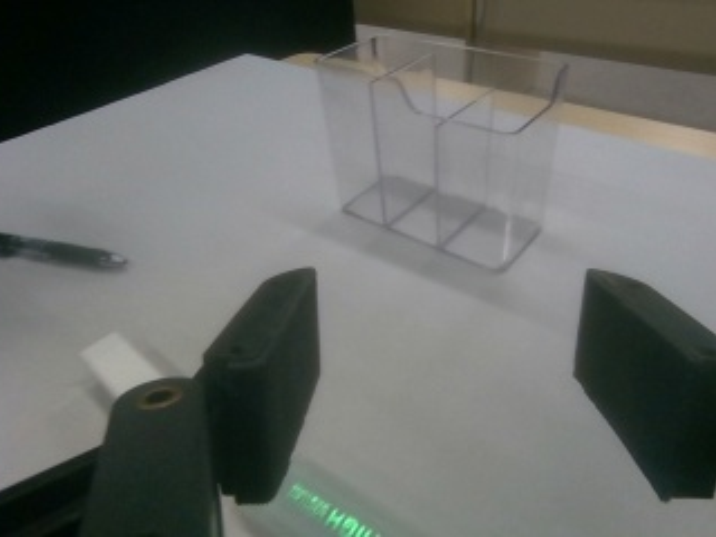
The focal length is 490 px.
- Range to the marker seen at <334, 506>? Measure in cm.
- I'd say 17 cm.
- Range to the spot at <627, 45>? Measure in cm.
- I'd say 147 cm.
- Range to the spot at <607, 240>? Measure in cm.
- I'd say 29 cm.
- Range to the spot at <623, 86>? Measure in cm.
- I'd say 215 cm.
- Range to the spot at <354, 121>? Measure in cm.
- I'd say 28 cm.
- Range to the spot at <307, 238>? Measure in cm.
- I'd say 32 cm.
- How long would a straight line from the spot at <307, 238> to the marker seen at <334, 506> be? Measure in cm.
- They're about 18 cm apart.
- dist the spot at <623, 86> to the spot at <607, 240>? Measure in cm.
- My estimate is 230 cm.
